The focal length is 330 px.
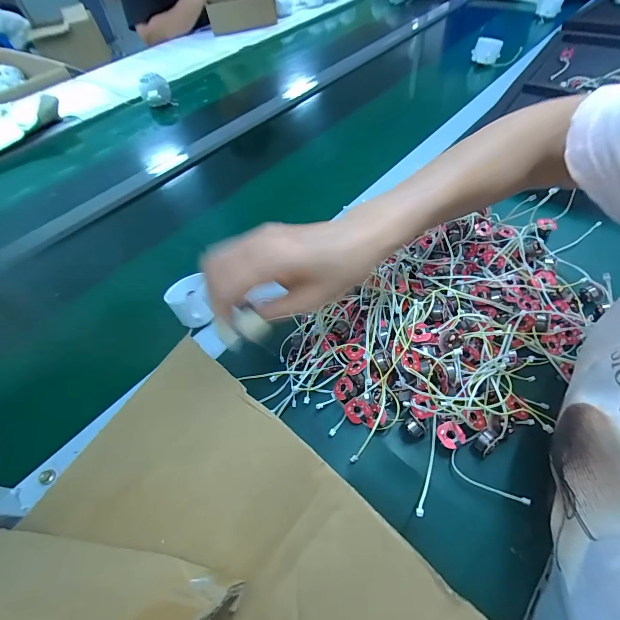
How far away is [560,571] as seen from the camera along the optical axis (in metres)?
0.163

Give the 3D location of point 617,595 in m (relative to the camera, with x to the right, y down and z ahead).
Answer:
(0.125, 0.116, 0.134)

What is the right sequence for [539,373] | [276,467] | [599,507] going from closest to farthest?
[599,507], [276,467], [539,373]

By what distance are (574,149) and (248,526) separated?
1.104ft

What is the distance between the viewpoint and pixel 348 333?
0.988 feet

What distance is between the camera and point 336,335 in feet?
0.988

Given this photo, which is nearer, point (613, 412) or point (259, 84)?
point (613, 412)

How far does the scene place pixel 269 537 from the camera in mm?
197

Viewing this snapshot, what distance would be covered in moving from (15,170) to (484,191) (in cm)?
82.3

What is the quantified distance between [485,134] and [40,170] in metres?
0.785

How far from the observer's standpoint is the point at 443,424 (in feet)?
0.875

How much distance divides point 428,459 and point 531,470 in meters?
0.078

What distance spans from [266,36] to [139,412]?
1176mm

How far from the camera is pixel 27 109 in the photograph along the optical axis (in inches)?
32.71

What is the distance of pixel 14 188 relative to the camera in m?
0.613

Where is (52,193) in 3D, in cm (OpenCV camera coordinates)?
(-42.0, -19.0, 53.8)

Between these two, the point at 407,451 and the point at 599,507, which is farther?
the point at 407,451

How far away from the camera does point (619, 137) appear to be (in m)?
0.209

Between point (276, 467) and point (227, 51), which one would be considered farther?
point (227, 51)

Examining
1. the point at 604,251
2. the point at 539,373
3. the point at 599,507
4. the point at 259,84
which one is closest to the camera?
the point at 599,507

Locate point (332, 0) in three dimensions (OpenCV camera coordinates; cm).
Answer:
(8.0, -108.9, 116.2)

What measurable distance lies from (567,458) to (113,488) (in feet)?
0.956

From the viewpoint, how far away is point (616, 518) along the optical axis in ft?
0.490
